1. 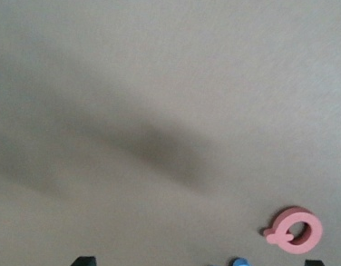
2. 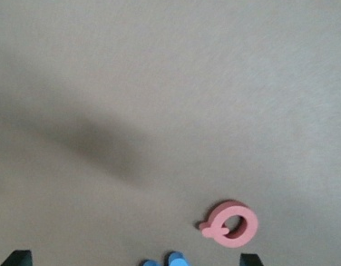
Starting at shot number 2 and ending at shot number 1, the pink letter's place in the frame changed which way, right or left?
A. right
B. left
A
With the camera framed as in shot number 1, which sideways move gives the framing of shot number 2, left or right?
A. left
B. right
B
